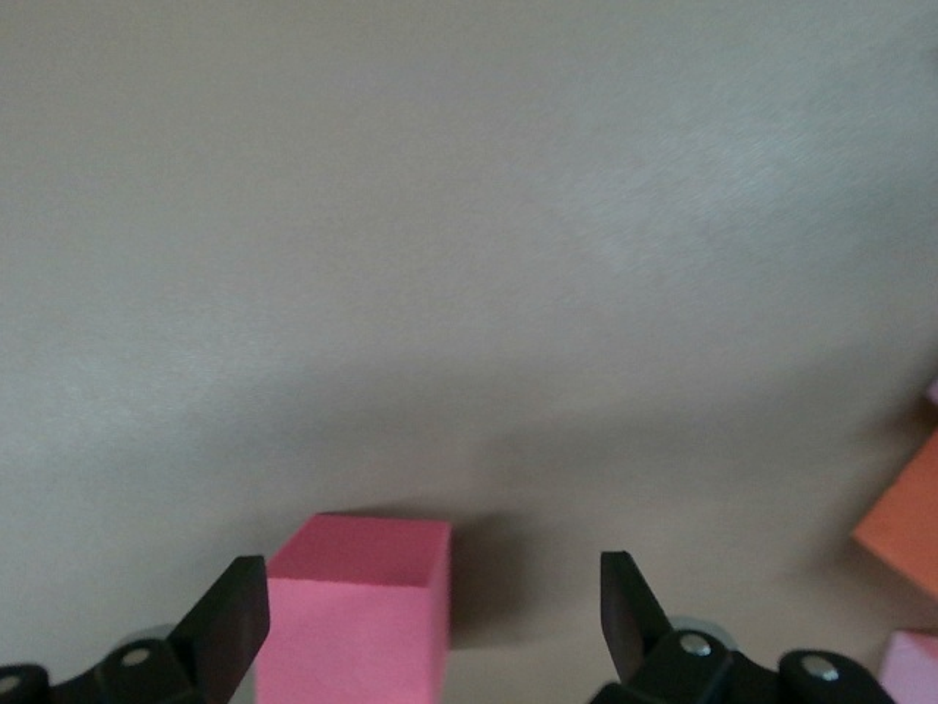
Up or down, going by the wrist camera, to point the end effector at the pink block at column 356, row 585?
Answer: Down
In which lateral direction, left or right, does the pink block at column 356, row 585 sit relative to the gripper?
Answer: Left
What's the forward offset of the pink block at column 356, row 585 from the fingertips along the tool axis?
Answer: 0.017 m
